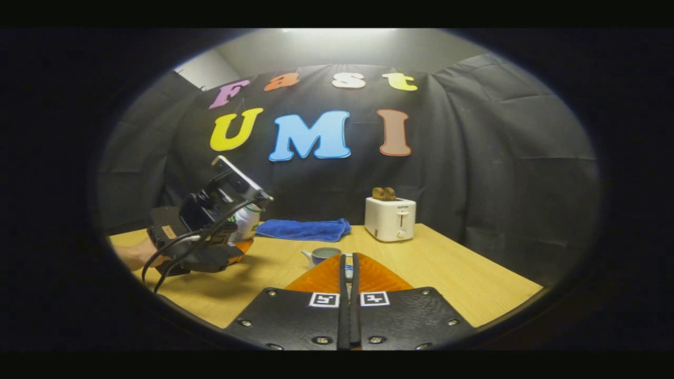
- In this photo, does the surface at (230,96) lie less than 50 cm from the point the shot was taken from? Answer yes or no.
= No
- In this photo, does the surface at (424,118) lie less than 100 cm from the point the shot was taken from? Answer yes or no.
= Yes
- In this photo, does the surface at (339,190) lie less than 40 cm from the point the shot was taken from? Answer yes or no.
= No
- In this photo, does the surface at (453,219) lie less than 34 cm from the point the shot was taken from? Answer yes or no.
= No
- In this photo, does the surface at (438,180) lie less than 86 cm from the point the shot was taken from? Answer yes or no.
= Yes
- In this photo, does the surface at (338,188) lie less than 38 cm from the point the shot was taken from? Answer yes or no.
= No
